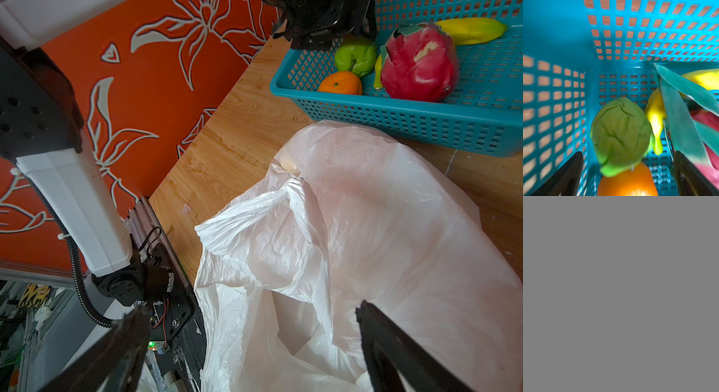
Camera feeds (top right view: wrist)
1. Do we move right or left to line up with the teal basket at pixel (671, 34)?
right
2. alignment move for the green fruit at pixel (621, 134)? (in m) Digits only. Positive means right and up.
-0.005, 0.011
3. Distance from the end of the fingers to the orange at pixel (627, 181), please. (in m) Digits only.
0.040
4. What is the projected distance from the fingertips to the teal basket at pixel (671, 34) along the approach direction? (in m) Digits only.
0.057
5. In the camera on the hand, the teal basket at pixel (671, 34) is how much up or down from the gripper center line? (in m) Digits only. Use signs: + is up.
0.089
